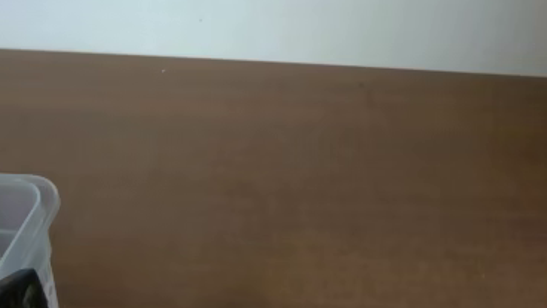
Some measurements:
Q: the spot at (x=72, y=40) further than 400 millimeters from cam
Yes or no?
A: Yes
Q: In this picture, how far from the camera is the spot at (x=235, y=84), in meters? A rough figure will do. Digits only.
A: 0.57
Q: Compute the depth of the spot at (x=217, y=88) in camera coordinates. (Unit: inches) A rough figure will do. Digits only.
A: 22
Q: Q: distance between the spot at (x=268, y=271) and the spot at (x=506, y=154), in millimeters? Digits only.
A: 280
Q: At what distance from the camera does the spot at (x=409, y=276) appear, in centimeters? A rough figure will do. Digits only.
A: 33
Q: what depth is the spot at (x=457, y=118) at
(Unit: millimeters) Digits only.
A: 526
